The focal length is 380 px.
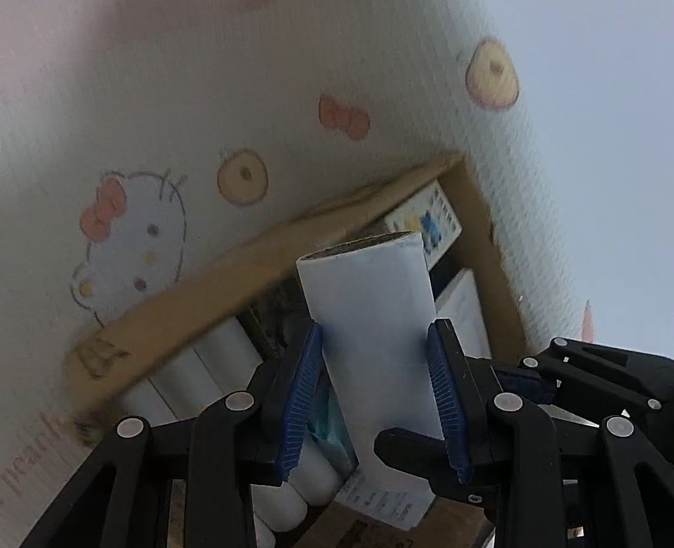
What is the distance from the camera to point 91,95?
25.3cm

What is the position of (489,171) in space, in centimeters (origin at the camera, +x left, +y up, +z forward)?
(-12.4, 8.3, 28.4)

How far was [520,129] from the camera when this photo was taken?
274mm

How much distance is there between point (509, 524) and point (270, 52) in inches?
15.45

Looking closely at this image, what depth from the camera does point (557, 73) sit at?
1.034ft

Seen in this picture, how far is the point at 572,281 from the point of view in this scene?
31.6cm

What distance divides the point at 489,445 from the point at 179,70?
1.218ft

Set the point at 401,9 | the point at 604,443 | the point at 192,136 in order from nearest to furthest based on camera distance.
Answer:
1. the point at 604,443
2. the point at 401,9
3. the point at 192,136

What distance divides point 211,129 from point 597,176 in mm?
425

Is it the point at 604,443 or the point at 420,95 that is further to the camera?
the point at 420,95

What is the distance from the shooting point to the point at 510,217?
0.960 ft

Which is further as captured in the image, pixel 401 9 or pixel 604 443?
pixel 401 9

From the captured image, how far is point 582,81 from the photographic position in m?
0.313

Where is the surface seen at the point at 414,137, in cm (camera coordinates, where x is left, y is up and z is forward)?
(-6.5, 11.6, 30.4)

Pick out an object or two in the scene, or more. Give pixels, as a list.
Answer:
- white paper roll (373, 327)
- white wall (666, 7)
- open cardboard box (173, 309)

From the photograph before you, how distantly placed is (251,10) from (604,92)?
398mm

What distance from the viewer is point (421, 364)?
12.6cm

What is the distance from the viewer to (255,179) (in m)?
0.361
